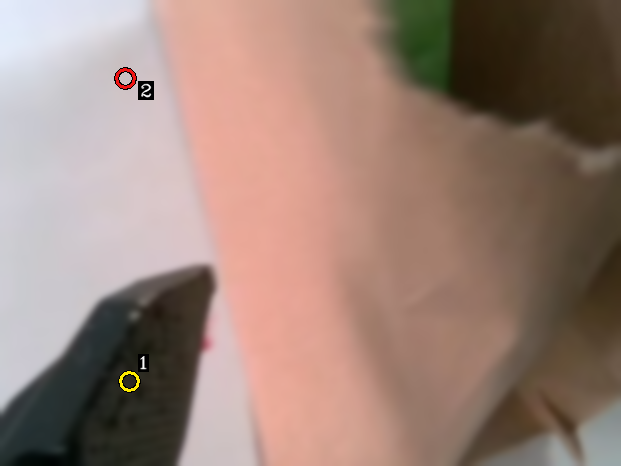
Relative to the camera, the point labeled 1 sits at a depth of 0.068 meters.
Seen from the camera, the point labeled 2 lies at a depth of 0.217 meters.
